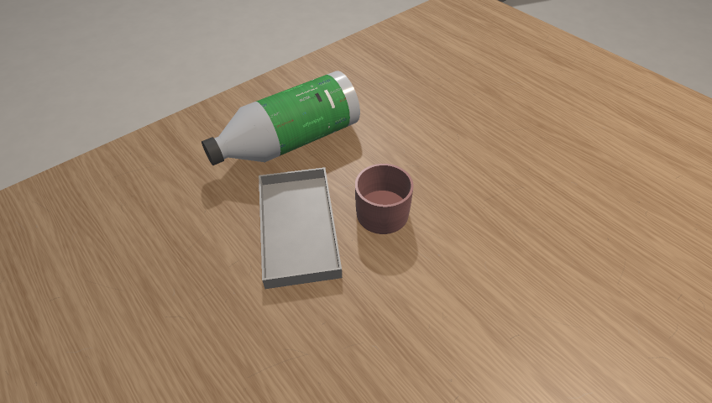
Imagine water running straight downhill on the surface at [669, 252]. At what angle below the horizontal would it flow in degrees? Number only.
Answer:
0
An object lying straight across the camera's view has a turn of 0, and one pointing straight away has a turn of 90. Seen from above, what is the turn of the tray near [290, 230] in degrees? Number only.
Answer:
81
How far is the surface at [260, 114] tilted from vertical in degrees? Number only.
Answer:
73
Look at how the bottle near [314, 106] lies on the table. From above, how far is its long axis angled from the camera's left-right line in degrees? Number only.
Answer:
33
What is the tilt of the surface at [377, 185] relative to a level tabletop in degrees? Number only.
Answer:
88
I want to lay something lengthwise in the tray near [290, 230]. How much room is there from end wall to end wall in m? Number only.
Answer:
0.135
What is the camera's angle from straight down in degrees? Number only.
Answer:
40
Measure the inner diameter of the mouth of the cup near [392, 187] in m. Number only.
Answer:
0.055
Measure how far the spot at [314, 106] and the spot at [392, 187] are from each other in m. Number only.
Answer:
0.132
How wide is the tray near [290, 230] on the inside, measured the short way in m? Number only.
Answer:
0.072
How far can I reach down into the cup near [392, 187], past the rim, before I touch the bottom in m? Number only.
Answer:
0.039
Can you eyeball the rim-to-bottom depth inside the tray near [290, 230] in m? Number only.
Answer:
0.015
